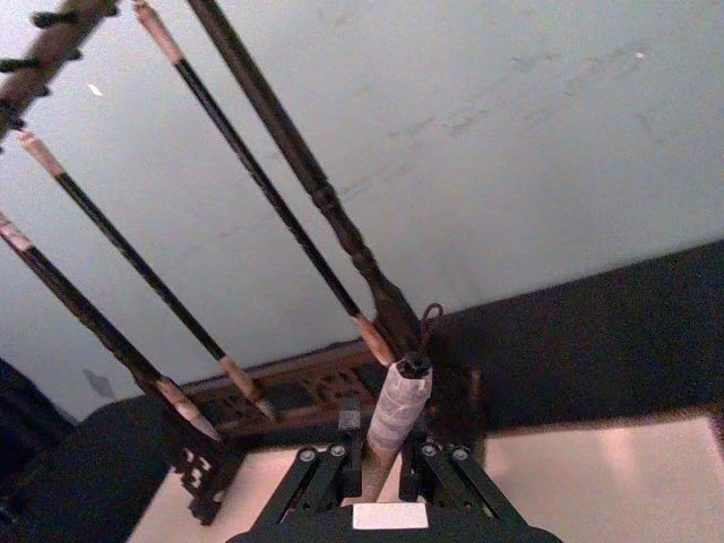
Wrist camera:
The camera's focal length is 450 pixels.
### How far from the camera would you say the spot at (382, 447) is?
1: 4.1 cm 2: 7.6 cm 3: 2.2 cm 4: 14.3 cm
4

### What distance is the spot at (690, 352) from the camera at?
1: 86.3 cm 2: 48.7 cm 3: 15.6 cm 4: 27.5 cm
4

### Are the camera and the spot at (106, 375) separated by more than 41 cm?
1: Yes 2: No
1

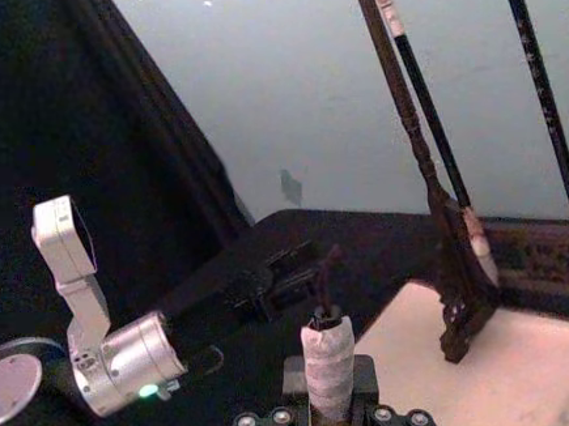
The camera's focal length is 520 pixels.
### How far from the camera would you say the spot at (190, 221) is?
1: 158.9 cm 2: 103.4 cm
2

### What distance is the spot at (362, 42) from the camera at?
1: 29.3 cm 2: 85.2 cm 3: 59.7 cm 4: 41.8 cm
3

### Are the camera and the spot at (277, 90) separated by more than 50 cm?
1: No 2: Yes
2

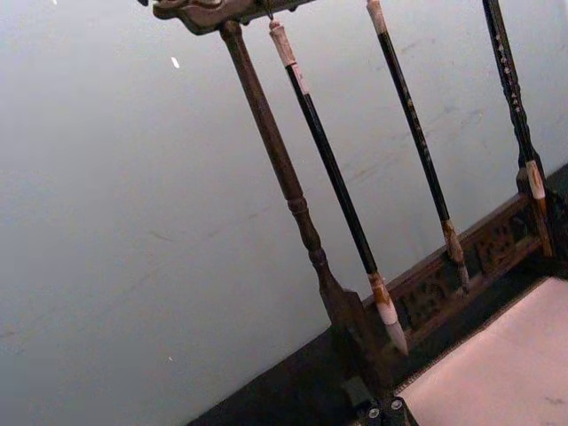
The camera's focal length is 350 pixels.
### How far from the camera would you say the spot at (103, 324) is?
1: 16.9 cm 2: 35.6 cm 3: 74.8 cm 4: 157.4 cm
2

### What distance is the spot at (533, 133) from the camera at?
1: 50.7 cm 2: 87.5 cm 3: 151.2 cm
1

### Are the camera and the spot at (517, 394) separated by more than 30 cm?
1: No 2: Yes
1

